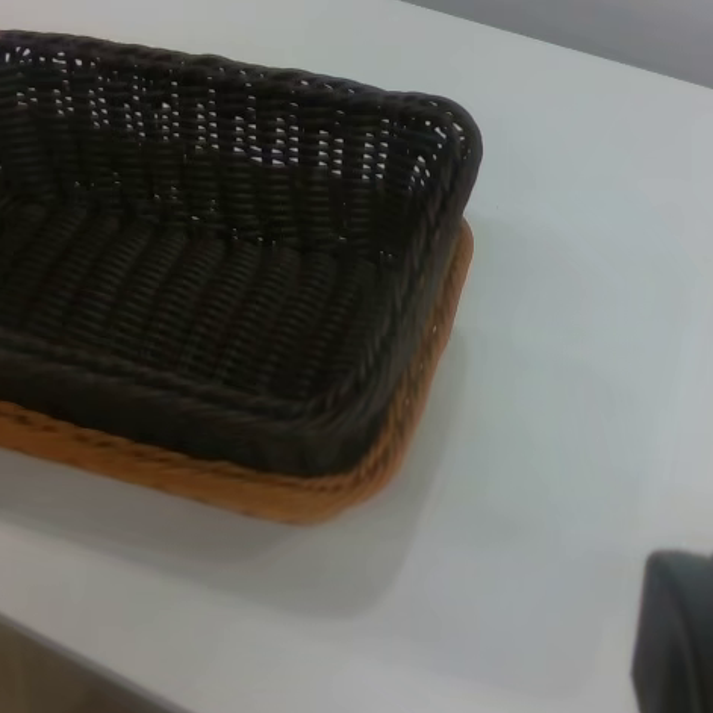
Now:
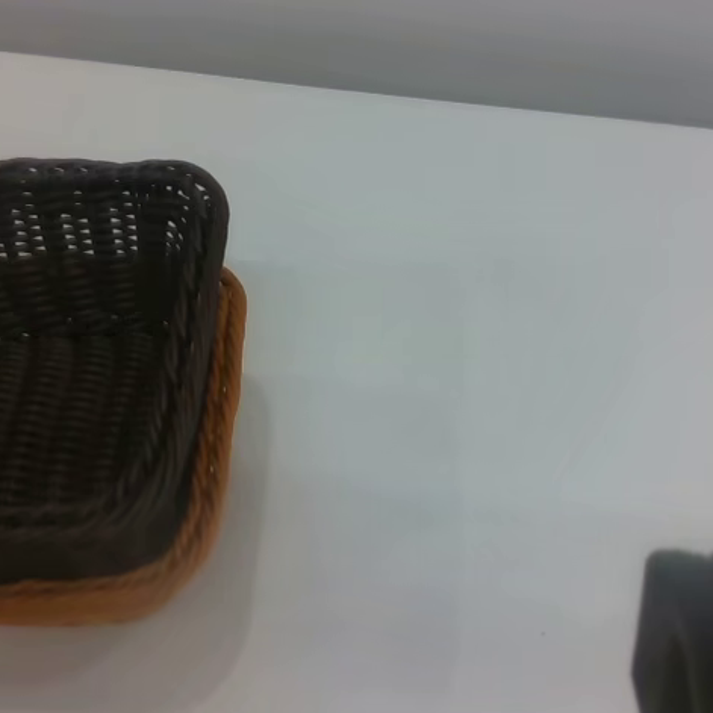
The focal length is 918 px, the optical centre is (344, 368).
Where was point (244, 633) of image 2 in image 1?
[403, 564]
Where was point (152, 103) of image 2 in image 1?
[419, 37]
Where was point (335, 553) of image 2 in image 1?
[506, 513]
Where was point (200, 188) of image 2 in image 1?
[458, 128]
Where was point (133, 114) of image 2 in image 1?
[400, 45]
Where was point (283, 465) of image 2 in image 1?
[473, 416]
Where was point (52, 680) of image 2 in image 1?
[222, 557]
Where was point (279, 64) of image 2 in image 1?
[554, 18]
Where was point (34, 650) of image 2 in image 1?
[212, 526]
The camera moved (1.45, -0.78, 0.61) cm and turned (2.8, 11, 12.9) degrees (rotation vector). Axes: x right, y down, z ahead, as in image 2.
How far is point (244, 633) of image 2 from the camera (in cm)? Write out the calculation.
Match in image 1: (403, 564)
Lens distortion: small
Corrected for the turn = (403, 564) rotated by (-2.8, -11, -12.9) degrees = (275, 613)
Disparity in x = 275 − 244 = 31 px
Pixels from centre = 275 − 344 = -69 px
Depth = (focal length × move right − pixels from centre × move ahead) / disparity = (918 × 1.45 − (-69) × 0.61) / 31 = (1331.1 − (-42.09)) / 31 = 1373.19 / 31 = 44.3 cm
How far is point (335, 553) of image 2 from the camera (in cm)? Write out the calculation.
Match in image 1: (506, 513)
Lens distortion: small
Corrected for the turn = (506, 513) rotated by (-2.8, -11, -12.9) degrees = (363, 536)
Disparity in x = 363 − 335 = 28 px
Pixels from centre = 363 − 344 = 19 px
Depth = (focal length × move right − pixels from centre × move ahead) / disparity = (918 × 1.45 − 19 × 0.61) / 28 = (1331.1 − 11.59) / 28 = 1319.51 / 28 = 47.1 cm
